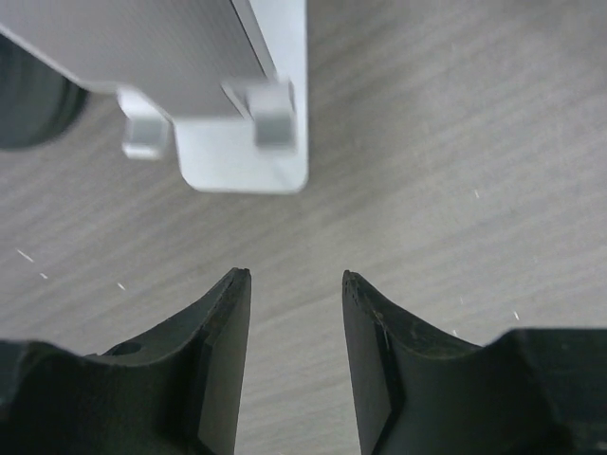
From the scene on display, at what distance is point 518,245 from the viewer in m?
0.190

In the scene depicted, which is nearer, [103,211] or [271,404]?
[103,211]

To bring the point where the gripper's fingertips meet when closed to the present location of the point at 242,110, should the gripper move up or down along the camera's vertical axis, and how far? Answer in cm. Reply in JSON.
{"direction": "up", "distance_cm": 6.1}

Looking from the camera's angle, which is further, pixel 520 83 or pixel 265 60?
pixel 520 83

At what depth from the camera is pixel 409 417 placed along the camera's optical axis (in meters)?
0.061

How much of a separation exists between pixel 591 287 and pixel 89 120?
280 millimetres

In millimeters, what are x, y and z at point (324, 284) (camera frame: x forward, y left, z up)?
(217, -12, -32)

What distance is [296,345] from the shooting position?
0.784 ft

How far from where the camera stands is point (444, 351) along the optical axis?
0.219ft

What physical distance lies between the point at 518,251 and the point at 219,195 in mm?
160

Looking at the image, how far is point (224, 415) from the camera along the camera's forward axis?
3.59 inches

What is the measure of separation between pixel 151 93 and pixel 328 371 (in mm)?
196

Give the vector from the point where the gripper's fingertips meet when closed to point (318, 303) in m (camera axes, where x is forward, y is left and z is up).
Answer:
(0.074, -0.012, -0.026)

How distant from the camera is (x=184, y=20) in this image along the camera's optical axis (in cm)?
9.0

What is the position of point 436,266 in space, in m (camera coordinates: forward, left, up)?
(0.202, -0.072, -0.020)

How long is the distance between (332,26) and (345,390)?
0.708 feet

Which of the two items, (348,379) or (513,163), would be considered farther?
(348,379)

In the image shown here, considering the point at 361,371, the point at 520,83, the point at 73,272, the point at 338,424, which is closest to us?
the point at 361,371

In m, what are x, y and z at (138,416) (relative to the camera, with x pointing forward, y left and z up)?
(0.051, 0.023, -0.026)

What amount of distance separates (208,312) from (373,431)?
0.049 m

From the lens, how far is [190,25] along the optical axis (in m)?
0.091

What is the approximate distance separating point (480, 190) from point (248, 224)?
0.122 meters

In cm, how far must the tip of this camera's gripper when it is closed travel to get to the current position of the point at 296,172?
6.3

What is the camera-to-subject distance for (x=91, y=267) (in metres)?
0.237

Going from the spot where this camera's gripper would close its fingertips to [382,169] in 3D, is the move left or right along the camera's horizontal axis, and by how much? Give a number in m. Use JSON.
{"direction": "right", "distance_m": 0.042}

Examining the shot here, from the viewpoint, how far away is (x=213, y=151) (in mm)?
193

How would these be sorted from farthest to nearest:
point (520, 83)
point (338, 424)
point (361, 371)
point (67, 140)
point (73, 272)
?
point (338, 424) > point (73, 272) > point (67, 140) > point (520, 83) > point (361, 371)
